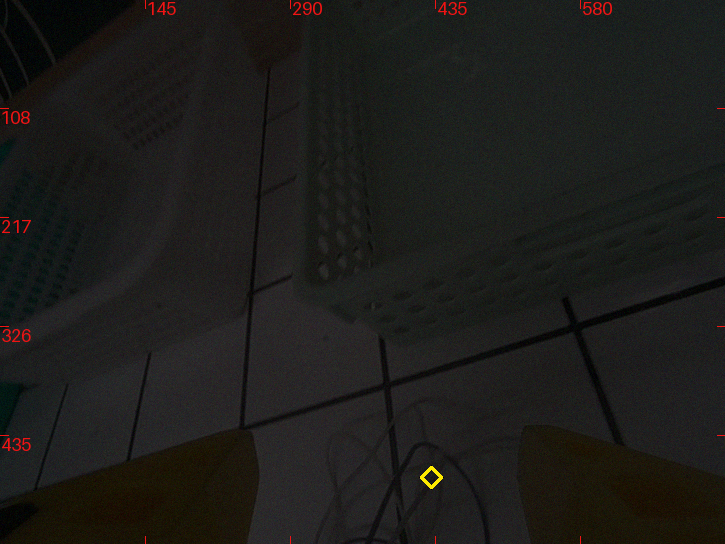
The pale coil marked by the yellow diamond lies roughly 14.5 cm from the fingertips.
